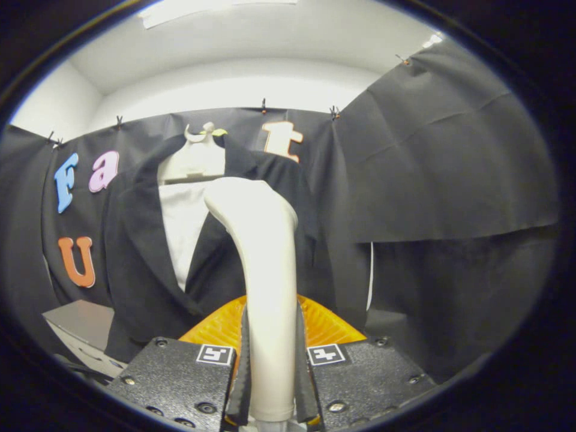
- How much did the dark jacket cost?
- Can't tell from the photo.
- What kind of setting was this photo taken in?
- It is an indoor space with pale upper walls and dark fabric hung around it.
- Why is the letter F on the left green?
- The letter F is not green; it is blue.
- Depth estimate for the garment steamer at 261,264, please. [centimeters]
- about 11.2 cm
